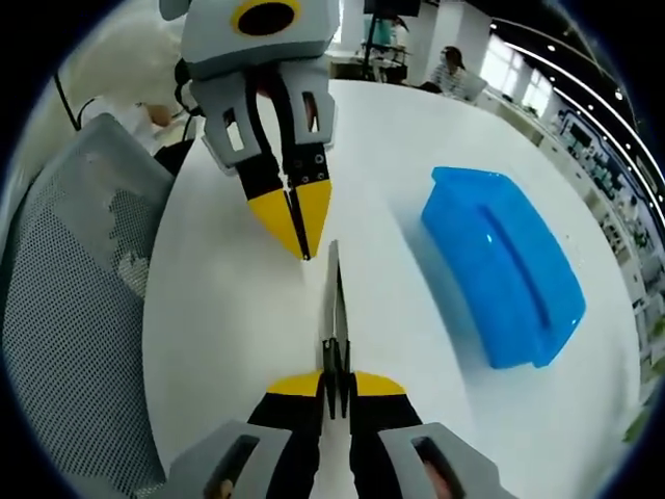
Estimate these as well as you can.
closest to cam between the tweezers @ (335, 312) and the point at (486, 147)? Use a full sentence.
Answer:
In this photo, of the tweezers @ (335, 312) and the point at (486, 147), the one closer to the camera is the tweezers @ (335, 312).
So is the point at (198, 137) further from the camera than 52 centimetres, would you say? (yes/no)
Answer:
No
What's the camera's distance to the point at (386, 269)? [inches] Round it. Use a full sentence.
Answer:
In camera coordinates, the point at (386, 269) has a depth of 6 inches.
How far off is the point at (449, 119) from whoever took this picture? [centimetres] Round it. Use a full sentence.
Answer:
Relative to the camera, the point at (449, 119) sits at a depth of 39 centimetres.
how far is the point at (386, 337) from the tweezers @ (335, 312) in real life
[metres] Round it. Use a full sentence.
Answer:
The actual distance between the tweezers @ (335, 312) and the point at (386, 337) is close to 0.04 metres.
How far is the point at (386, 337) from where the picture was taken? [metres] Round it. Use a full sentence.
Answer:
In camera coordinates, the point at (386, 337) has a depth of 0.14 metres.
